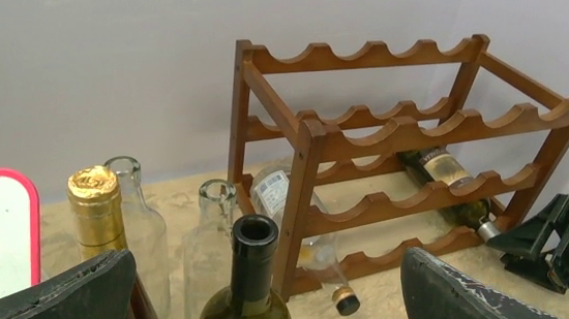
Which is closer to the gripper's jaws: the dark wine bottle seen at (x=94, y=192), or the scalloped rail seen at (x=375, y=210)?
The dark wine bottle.
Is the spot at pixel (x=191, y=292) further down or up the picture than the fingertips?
Down.
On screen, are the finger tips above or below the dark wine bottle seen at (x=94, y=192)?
Below.
